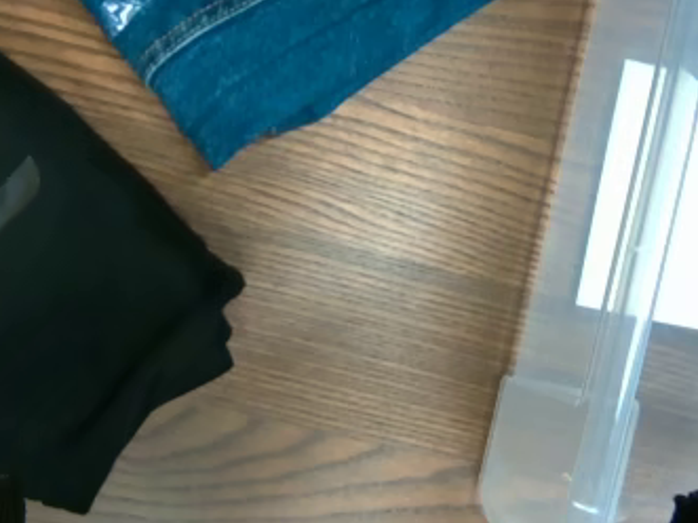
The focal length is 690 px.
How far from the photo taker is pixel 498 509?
0.33 m

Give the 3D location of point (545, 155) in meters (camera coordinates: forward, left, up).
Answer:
(0.340, -0.097, 0.053)

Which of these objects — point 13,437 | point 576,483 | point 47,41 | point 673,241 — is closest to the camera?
point 576,483

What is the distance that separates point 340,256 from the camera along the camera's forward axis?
330 millimetres

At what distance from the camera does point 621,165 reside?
0.26 meters

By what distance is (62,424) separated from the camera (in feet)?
0.93

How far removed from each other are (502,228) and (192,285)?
0.15m

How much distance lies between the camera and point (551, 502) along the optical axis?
0.27m

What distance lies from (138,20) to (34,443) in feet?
0.60

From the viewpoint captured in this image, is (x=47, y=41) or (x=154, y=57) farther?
(x=47, y=41)

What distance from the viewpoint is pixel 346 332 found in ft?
1.09

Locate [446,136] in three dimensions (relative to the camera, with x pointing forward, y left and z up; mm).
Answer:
(334, -47, 61)

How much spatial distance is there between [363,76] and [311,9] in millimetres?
40

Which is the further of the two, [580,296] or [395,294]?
[395,294]

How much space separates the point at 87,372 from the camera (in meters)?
0.28

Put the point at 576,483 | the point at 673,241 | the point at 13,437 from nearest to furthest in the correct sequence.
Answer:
the point at 576,483 → the point at 13,437 → the point at 673,241

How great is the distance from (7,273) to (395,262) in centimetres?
17.1

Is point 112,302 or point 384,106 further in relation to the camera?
point 384,106

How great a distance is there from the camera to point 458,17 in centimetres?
32.3

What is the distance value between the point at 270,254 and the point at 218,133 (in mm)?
67

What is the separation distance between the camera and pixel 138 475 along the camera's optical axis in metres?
0.32

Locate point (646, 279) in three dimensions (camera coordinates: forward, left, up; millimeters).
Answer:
(208, -91, -6)

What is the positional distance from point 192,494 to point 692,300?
26.6cm
